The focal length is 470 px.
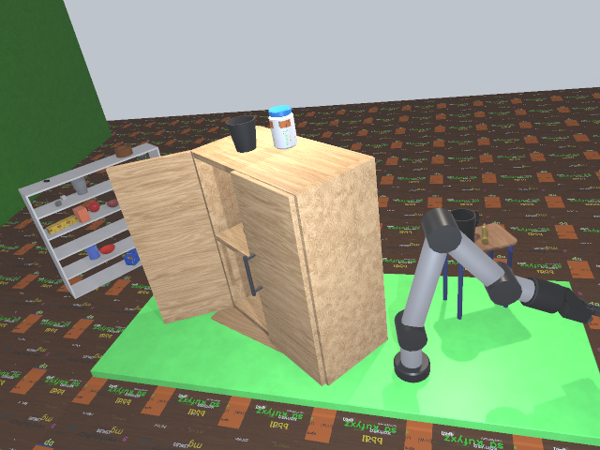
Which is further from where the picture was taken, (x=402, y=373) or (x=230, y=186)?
(x=230, y=186)

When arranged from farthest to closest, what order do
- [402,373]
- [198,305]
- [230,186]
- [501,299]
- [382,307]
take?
[198,305] → [230,186] → [382,307] → [402,373] → [501,299]

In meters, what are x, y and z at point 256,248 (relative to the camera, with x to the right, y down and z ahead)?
(-0.114, 0.062, 1.214)

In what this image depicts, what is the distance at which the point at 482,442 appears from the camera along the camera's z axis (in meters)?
1.704

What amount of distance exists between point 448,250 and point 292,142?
0.483 m

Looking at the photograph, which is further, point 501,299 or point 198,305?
point 198,305

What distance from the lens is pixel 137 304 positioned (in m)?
2.765

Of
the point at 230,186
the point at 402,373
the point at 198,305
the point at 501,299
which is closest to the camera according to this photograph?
the point at 501,299

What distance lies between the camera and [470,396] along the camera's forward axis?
3.811 ft

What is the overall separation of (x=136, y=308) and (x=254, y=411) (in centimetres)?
111.5

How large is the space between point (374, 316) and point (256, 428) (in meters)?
0.921

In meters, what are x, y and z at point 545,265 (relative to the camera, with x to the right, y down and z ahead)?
(1.327, 0.221, 2.519)

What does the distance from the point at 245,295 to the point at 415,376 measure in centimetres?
65.2

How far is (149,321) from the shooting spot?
5.286 feet

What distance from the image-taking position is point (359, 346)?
1287 millimetres

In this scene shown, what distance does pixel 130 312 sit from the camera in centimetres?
270.2

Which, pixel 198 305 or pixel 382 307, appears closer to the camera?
pixel 382 307

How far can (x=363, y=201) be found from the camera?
3.642 ft

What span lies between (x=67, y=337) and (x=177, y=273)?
4.904 feet

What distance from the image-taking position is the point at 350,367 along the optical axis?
129.0 cm

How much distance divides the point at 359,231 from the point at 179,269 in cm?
65.5

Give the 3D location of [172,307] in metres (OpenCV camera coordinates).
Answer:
(-0.428, 0.277, 1.556)

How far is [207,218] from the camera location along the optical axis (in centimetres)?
143.3
